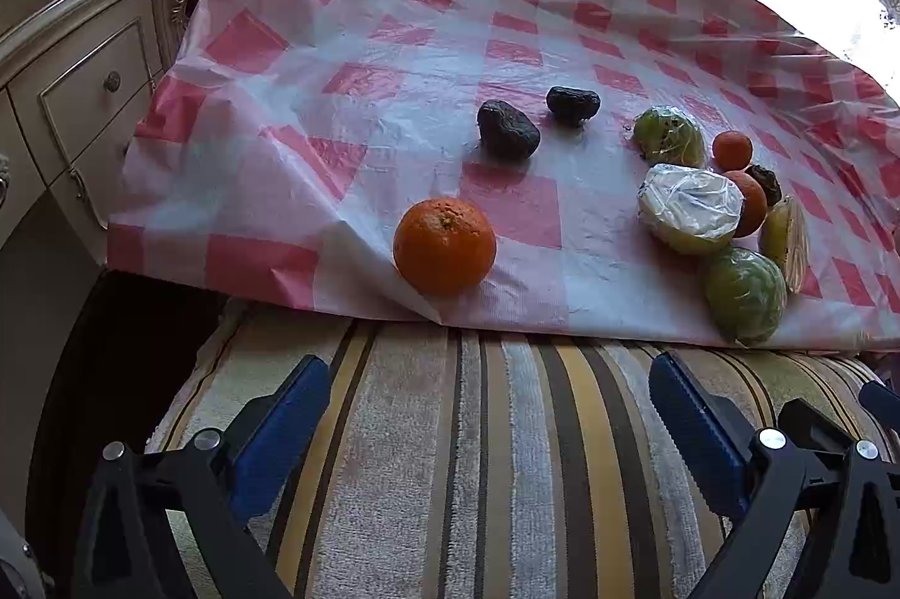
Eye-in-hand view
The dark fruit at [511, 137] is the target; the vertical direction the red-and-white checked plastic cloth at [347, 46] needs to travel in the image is down.
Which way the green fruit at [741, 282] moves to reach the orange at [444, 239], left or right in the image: left.
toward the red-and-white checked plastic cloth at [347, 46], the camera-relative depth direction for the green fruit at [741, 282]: farther
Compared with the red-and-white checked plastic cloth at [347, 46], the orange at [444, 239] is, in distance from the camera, closer.
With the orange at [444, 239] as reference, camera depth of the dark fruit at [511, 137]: farther.
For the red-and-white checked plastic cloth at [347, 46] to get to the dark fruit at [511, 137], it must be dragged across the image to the right.
